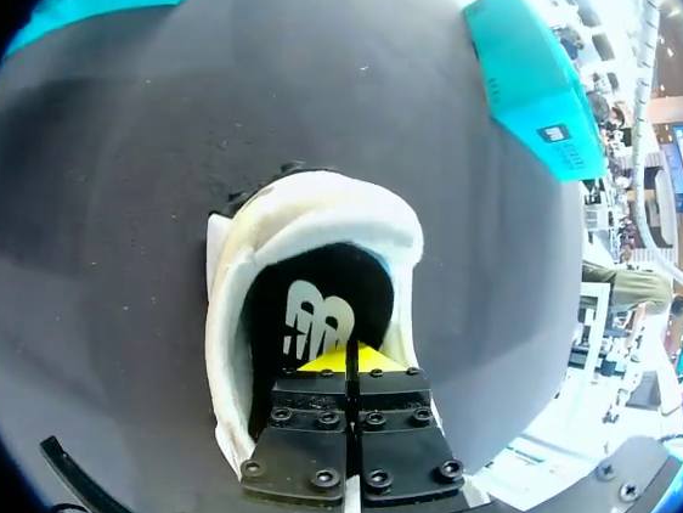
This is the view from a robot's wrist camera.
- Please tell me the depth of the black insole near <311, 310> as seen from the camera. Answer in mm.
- The camera is 100 mm from the black insole near <311, 310>.
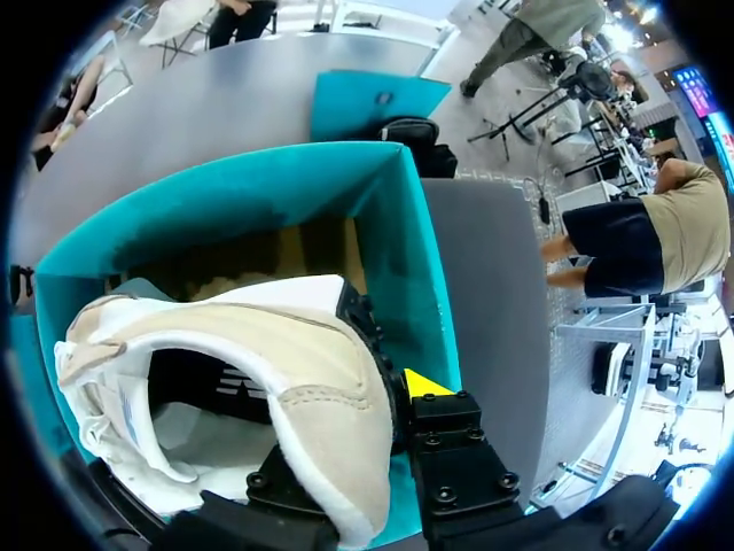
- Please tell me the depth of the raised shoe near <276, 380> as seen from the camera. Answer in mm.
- The camera is 60 mm from the raised shoe near <276, 380>.
